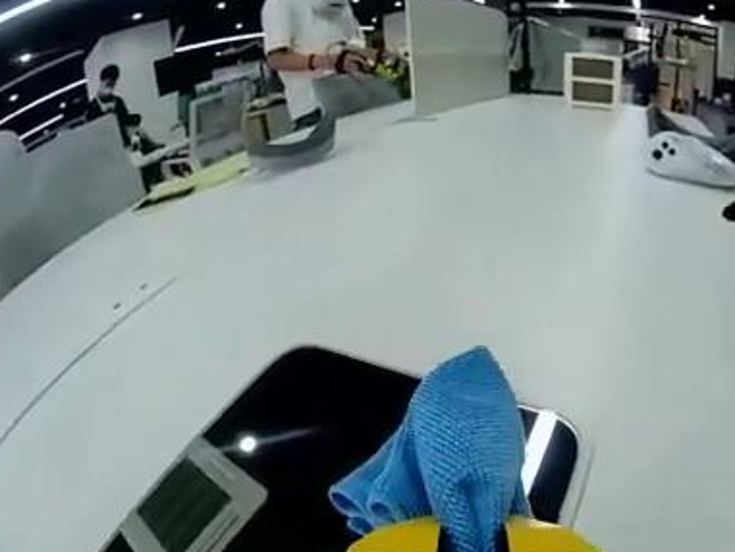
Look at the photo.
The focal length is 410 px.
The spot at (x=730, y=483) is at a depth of 9 centimetres.
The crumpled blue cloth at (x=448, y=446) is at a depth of 11 centimetres.
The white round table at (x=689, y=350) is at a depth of 16 centimetres.
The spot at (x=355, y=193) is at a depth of 47 centimetres.
